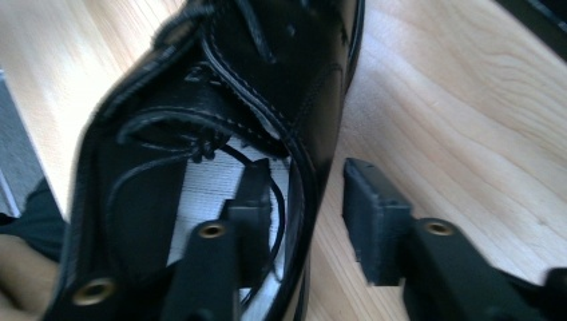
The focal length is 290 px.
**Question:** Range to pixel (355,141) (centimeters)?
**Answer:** About 17.2 centimeters

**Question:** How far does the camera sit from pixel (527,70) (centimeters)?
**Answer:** About 16.2 centimeters

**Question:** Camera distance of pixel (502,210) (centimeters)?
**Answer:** About 15.1 centimeters

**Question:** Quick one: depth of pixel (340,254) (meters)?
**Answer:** About 0.161 meters

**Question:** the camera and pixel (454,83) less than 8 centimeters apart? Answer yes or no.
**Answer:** No

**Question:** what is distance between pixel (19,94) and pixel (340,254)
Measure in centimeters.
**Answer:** About 26.1 centimeters

